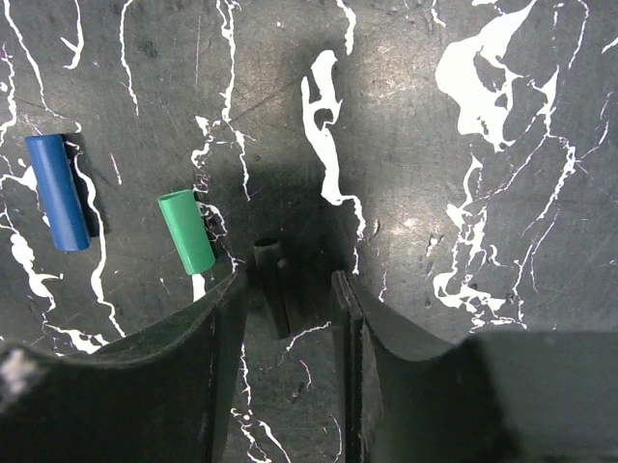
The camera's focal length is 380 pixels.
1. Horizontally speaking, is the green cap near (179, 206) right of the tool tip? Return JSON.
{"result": false}
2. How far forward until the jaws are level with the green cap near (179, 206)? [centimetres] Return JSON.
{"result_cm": 1.1}
